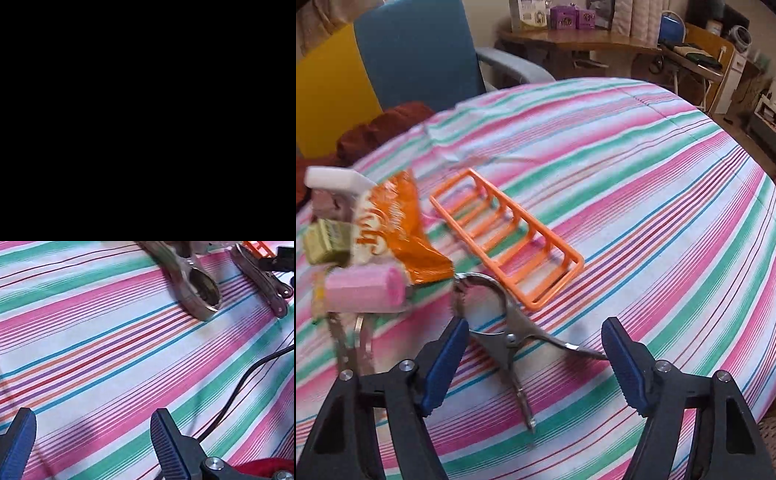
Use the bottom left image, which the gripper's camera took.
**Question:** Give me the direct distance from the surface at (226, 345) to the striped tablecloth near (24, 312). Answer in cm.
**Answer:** roughly 18.5 centimetres

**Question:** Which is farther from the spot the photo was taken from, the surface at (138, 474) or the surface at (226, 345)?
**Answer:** the surface at (226, 345)

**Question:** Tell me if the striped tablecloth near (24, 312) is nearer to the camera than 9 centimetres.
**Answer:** no

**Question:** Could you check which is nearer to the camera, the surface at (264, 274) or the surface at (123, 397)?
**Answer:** the surface at (123, 397)

